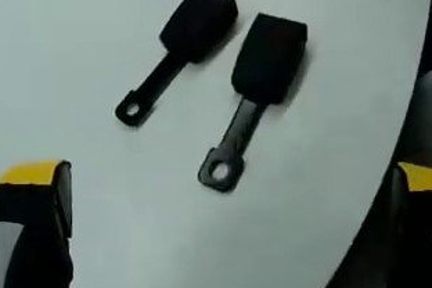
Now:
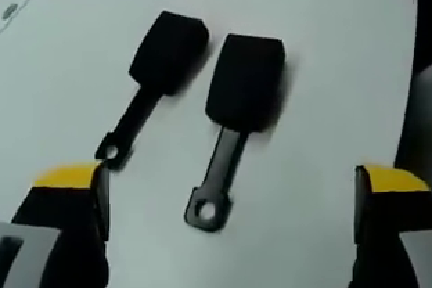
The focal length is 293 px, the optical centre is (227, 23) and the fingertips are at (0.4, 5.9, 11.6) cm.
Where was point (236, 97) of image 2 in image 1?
[259, 71]
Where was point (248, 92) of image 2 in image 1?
[271, 67]
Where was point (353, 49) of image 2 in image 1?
[367, 43]
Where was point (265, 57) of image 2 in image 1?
[289, 38]
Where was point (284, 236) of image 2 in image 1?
[289, 202]
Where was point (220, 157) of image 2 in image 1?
[239, 123]
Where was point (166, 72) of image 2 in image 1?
[195, 42]
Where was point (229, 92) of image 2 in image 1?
[253, 65]
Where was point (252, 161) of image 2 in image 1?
[267, 130]
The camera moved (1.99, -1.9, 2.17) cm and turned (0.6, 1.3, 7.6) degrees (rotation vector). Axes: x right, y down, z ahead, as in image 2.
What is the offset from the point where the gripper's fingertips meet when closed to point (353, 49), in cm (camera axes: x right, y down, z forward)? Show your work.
Same point in image 1: (367, 43)
Lens distortion: too large to triangulate
Estimated depth ≈ 24.3 cm
Right of the camera ≈ 11.2 cm
Down from the camera ≈ 2.3 cm
Offset = (right, down, depth) - fingertips = (11.2, 2.3, 24.3) - (0.4, 5.9, 11.6) = (10.8, -3.6, 12.7) cm
If I closed now, would that point be between the fingertips? no
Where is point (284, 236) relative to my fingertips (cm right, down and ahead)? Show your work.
Same point in image 1: (289, 202)
Lens distortion: too large to triangulate
Estimated depth ≈ 15.6 cm
Right of the camera ≈ 3.8 cm
Down from the camera ≈ 14.3 cm
Offset = (right, down, depth) - fingertips = (3.8, 14.3, 15.6) - (0.4, 5.9, 11.6) = (3.4, 8.4, 4.0) cm
If I closed now, would that point be between the fingertips? no
